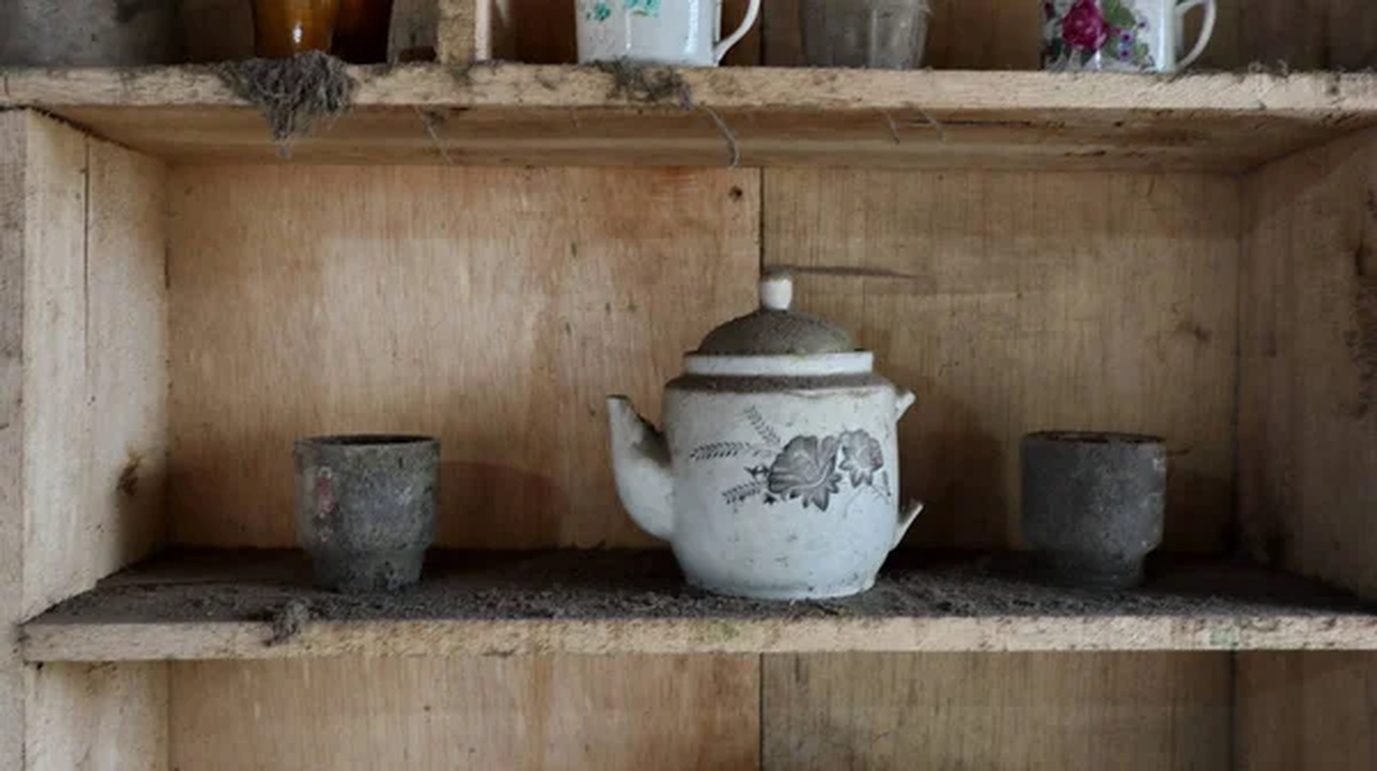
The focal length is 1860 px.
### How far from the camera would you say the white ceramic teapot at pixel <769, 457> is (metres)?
0.981 metres

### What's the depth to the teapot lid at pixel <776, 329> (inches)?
39.7 inches

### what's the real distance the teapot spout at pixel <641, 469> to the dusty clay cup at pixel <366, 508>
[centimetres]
15.0 centimetres

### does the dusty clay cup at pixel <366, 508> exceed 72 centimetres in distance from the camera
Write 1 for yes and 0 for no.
1

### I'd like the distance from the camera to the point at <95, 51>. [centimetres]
98.9 centimetres

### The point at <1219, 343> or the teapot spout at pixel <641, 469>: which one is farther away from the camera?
the point at <1219, 343>

